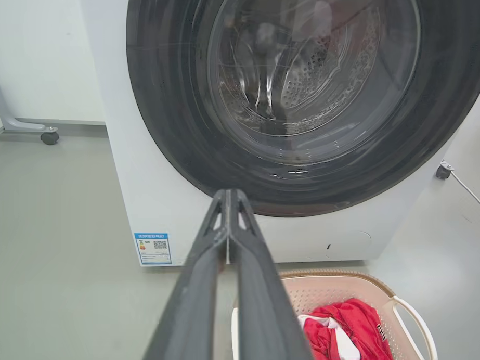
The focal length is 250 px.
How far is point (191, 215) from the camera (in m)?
0.510
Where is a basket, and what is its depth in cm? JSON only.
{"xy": [319, 287], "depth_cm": 49.2}
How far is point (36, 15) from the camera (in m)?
0.886
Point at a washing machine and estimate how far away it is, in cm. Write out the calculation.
Pixel: (289, 95)
Edge pixels: (107, 128), (457, 128)
Span in the image = 457 - 107 = 350 px
Physical span: about 55.8 cm
Distance from the camera = focal length * physical span / span in the image = 250 * 55.8 / 350 = 39.9 cm
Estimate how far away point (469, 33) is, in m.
0.313
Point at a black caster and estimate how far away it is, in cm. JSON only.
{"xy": [49, 137], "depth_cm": 112.5}
